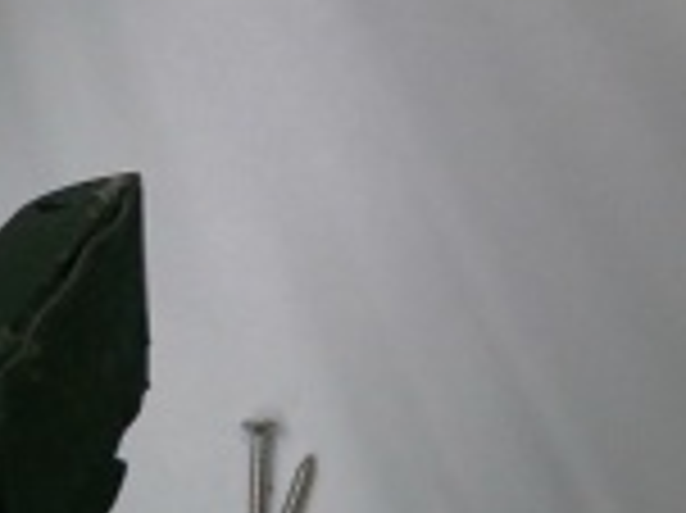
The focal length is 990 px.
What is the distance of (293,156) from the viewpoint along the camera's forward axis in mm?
218

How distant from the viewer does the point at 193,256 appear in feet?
0.696

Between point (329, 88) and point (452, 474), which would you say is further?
point (329, 88)

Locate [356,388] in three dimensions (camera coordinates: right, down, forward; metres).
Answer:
(0.003, 0.026, 0.198)

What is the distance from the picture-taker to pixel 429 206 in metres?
0.210

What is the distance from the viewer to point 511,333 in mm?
198

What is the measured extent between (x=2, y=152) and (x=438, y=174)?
0.100 metres

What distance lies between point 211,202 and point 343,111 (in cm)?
3.6

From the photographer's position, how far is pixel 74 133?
226 millimetres

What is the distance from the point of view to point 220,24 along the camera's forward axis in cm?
23.3

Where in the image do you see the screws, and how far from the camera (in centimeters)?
[256, 506], 19.1 centimeters

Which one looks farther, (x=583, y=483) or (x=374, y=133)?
(x=374, y=133)

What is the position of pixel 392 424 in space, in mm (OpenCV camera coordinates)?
(10, 32, 195)

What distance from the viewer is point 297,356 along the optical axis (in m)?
0.202

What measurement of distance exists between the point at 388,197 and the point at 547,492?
0.222 feet

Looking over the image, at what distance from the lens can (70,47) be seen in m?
0.235

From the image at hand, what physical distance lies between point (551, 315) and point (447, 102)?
5.4cm
